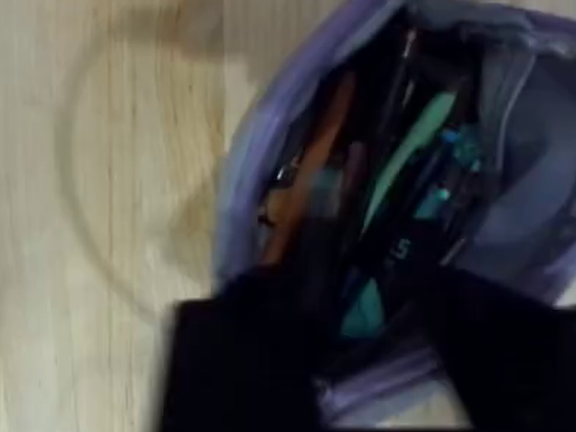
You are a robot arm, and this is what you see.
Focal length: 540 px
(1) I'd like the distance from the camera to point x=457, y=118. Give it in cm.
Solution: 23.9 cm
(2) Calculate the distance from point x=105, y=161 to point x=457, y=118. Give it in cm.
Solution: 17.2 cm
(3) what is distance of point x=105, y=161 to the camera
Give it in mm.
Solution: 276 mm
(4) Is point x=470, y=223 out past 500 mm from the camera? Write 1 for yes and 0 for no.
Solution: 0
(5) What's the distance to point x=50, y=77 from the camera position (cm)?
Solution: 27.0 cm
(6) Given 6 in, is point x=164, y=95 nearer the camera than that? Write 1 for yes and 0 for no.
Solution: 0
